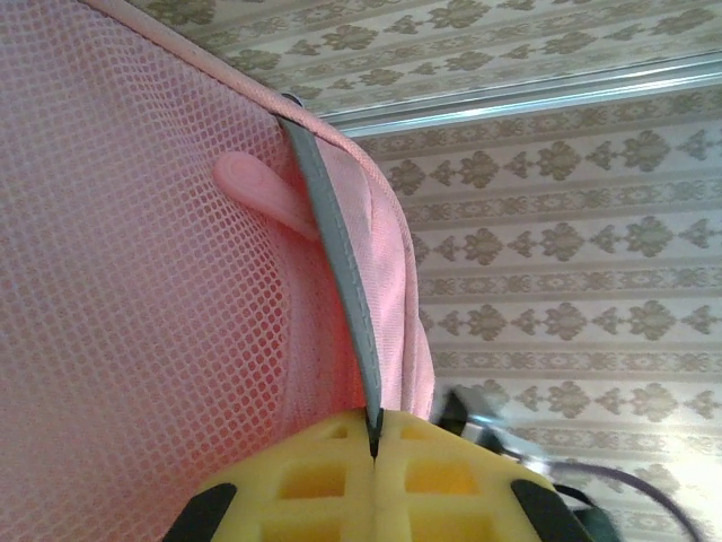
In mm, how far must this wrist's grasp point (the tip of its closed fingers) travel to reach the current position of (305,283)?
40

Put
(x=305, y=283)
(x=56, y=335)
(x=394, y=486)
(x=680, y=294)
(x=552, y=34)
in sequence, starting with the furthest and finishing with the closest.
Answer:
1. (x=680, y=294)
2. (x=552, y=34)
3. (x=305, y=283)
4. (x=56, y=335)
5. (x=394, y=486)

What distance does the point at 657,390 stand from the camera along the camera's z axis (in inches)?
29.18

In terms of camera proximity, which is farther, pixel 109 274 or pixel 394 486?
pixel 109 274

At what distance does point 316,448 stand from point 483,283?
2.548 ft

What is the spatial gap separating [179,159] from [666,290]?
83.1 cm

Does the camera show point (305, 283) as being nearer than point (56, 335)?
No

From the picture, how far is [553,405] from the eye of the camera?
0.793 meters

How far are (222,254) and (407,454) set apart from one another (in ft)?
0.214

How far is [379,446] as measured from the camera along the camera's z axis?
0.074 meters

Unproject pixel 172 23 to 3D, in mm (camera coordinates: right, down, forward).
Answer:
(-215, -277, 485)

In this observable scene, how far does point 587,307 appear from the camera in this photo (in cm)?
76.6

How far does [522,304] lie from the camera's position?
2.617 ft

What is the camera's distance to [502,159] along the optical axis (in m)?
0.792

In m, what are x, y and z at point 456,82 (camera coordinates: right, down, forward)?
(0.151, -0.312, 0.723)

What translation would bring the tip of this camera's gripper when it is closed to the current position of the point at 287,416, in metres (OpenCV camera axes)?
(-0.021, 0.001, 0.014)

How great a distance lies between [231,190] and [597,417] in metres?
0.846

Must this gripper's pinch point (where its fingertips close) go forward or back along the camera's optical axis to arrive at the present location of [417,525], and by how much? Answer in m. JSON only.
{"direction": "back", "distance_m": 0.036}

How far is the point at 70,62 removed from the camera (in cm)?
9.4

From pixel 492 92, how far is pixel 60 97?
774 mm

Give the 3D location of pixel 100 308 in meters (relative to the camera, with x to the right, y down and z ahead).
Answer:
(-0.057, 0.008, 0.094)

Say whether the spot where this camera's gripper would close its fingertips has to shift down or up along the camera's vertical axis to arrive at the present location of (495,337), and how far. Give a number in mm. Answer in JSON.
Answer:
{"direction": "down", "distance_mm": 87}

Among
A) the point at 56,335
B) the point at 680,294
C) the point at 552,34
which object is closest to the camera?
the point at 56,335

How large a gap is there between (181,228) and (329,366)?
0.162ft

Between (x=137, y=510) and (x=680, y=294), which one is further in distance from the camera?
(x=680, y=294)

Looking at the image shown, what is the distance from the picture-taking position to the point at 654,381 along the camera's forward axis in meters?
0.741

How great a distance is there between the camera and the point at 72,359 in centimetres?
9.0
